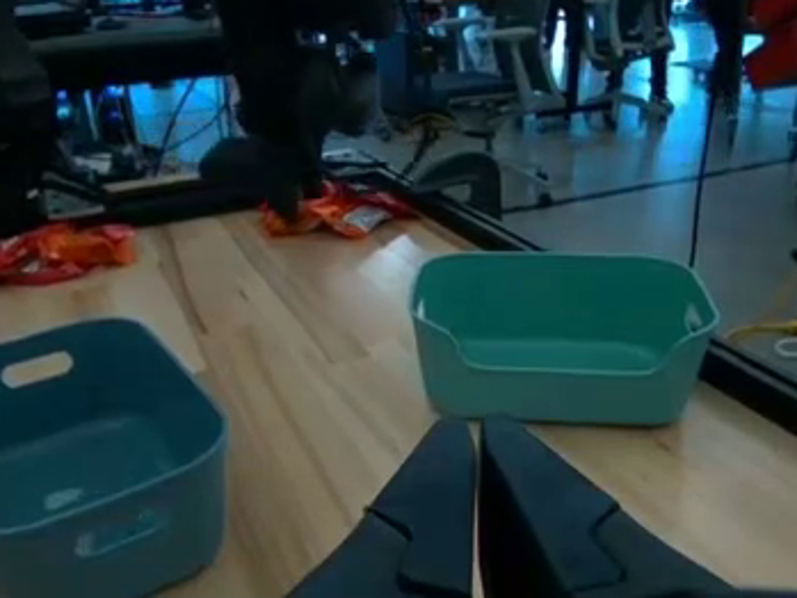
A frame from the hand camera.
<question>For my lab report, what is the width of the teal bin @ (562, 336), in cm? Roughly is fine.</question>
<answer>14 centimeters</answer>
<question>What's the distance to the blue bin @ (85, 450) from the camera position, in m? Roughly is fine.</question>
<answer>0.38 meters</answer>
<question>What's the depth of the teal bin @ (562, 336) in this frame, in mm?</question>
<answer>458 millimeters</answer>
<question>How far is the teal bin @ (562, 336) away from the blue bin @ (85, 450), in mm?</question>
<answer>280 millimeters</answer>
